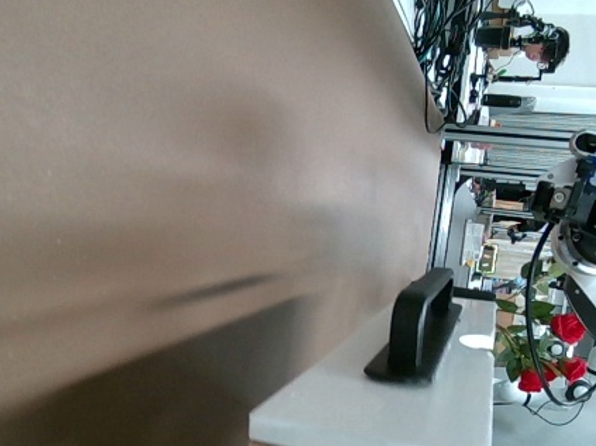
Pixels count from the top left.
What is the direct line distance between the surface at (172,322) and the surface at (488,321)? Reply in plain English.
distance from the surface at (172,322) to the surface at (488,321) is roughly 0.215 metres
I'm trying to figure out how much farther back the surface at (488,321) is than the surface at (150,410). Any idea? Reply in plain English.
Relative to the surface at (150,410), the surface at (488,321) is further back by 0.064 metres.
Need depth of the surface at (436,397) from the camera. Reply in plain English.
The surface at (436,397) appears at a camera distance of 0.213 metres.
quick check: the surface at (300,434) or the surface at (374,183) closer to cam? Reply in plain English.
Depth-wise, of the surface at (300,434) and the surface at (374,183), the nearer is the surface at (300,434).
